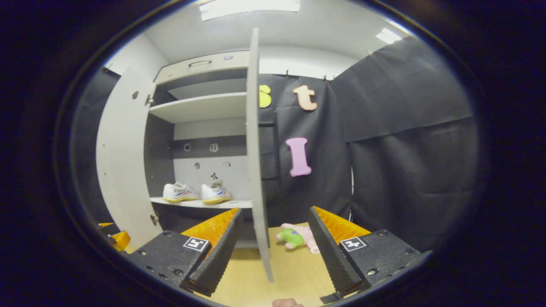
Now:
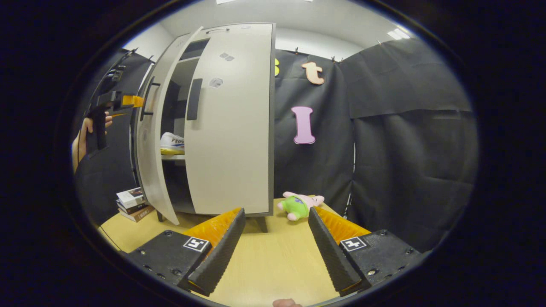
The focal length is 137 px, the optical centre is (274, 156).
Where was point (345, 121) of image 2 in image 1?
[341, 146]
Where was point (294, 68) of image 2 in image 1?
[285, 94]
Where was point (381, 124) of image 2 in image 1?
[376, 146]
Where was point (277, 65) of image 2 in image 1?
[268, 94]
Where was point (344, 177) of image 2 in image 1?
[343, 200]
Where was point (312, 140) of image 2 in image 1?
[308, 170]
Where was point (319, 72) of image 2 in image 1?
[311, 96]
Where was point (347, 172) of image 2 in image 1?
[345, 196]
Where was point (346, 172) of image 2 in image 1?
[345, 196]
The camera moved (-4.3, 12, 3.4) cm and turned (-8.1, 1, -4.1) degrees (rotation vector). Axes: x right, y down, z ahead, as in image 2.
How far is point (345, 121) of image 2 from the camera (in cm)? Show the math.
Match in image 1: (341, 146)
Lens distortion: too large to triangulate
Depth ≈ 93.6 cm
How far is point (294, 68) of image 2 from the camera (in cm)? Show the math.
Match in image 1: (285, 94)
Lens distortion: too large to triangulate
Depth ≈ 90.3 cm
